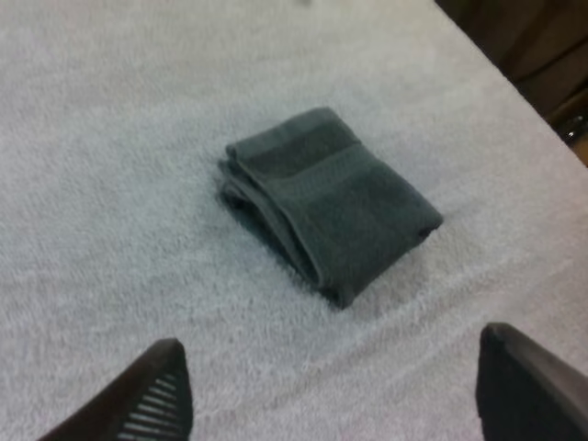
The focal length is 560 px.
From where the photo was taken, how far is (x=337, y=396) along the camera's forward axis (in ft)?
1.183

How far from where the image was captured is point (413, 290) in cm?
43.4

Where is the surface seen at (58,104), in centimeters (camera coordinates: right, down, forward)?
(-18.3, -9.4, 41.8)

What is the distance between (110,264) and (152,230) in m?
0.039

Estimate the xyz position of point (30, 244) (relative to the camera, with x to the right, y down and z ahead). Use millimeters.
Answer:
(-169, 9, 346)

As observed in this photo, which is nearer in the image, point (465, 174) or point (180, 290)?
point (180, 290)

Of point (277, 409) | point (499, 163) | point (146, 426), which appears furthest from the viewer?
point (499, 163)

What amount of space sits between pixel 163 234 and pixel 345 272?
0.129 m

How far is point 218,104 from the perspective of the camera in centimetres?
47.9

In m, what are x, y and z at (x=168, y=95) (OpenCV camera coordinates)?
(-0.113, -0.112, 0.464)

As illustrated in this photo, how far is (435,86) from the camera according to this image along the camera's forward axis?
61.8 cm

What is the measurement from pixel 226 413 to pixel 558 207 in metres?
0.405

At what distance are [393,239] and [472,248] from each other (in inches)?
3.85

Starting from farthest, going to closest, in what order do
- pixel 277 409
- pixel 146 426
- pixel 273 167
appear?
1. pixel 273 167
2. pixel 277 409
3. pixel 146 426

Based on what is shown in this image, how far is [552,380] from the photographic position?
7.7 centimetres

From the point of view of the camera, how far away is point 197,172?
427mm

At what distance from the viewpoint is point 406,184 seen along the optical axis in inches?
18.03

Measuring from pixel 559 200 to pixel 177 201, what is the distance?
0.390 m

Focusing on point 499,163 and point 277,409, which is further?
point 499,163

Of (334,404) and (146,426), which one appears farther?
(334,404)

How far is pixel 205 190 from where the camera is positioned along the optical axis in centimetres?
41.9

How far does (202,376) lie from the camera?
1.103ft

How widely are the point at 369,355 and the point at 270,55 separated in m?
0.311
